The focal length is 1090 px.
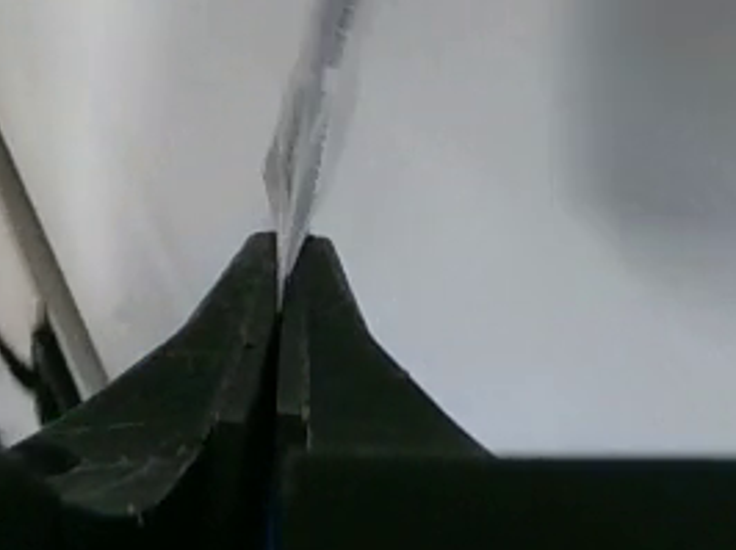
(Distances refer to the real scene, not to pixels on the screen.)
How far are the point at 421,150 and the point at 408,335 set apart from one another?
0.05m

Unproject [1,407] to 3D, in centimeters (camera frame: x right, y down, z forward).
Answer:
(-27.1, 9.7, 81.5)

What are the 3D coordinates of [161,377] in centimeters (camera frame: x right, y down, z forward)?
(-1.8, 0.9, 9.5)

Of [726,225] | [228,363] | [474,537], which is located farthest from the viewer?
[726,225]

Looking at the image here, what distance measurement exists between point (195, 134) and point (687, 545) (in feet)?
1.17

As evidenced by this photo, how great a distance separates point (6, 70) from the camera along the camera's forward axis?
1.987 ft

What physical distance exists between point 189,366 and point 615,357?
0.445 feet

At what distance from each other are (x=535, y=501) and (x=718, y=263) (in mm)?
161

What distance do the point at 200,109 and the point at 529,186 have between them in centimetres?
17.5

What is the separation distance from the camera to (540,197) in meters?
0.22

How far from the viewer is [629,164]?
19.7 cm

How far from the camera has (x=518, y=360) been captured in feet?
0.80

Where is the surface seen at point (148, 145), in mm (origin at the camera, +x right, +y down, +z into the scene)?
(-87, -52, 425)

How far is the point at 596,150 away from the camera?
20.3 centimetres

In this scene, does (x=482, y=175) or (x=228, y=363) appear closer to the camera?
(x=228, y=363)

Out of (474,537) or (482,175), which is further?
(482,175)

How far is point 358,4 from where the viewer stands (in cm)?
26.0

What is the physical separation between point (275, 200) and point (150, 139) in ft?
0.35

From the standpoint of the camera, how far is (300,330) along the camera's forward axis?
10.6 cm

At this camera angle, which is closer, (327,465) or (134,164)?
(327,465)

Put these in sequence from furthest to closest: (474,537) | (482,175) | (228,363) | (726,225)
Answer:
1. (482,175)
2. (726,225)
3. (228,363)
4. (474,537)

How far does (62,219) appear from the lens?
576mm

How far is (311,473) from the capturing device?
0.04 meters
